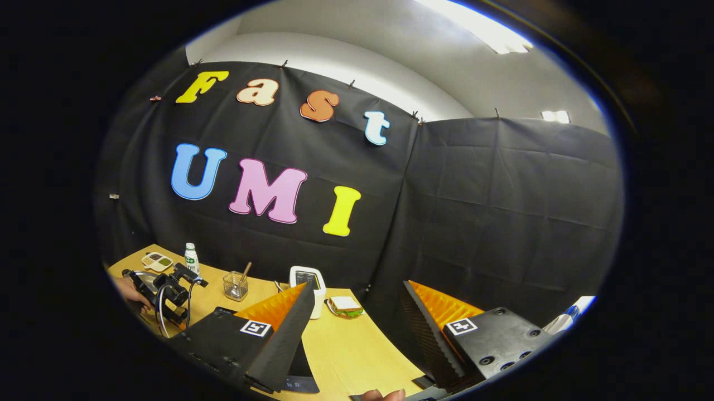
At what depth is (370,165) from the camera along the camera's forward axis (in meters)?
1.116

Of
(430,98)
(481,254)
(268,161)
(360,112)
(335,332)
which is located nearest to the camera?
(335,332)

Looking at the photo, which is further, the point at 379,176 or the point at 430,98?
the point at 430,98

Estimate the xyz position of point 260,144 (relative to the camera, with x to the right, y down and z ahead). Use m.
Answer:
(-0.538, -0.377, 0.838)

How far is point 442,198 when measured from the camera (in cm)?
96.9

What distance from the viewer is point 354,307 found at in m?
0.586

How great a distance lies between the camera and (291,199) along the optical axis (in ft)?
3.006

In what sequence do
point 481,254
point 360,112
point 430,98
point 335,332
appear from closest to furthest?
point 335,332
point 481,254
point 360,112
point 430,98

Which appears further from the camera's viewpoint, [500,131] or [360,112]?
[360,112]

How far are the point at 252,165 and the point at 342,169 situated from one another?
1.694ft

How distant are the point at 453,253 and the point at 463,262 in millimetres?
79

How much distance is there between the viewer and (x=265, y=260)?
852 millimetres

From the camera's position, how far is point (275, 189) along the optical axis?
2.882 feet

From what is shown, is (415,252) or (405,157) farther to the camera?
(405,157)

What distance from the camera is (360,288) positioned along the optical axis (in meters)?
1.128

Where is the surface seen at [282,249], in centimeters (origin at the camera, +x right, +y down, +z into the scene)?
(-41.4, 27.7, 89.6)

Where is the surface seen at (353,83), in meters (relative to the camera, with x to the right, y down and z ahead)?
(-0.034, -1.105, 1.143)

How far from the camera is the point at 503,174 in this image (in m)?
0.694

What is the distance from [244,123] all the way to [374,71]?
1.370m

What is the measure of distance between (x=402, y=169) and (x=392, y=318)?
1158mm

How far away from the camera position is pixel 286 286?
721 mm

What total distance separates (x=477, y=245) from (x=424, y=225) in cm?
35.5

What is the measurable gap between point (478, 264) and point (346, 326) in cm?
66.3
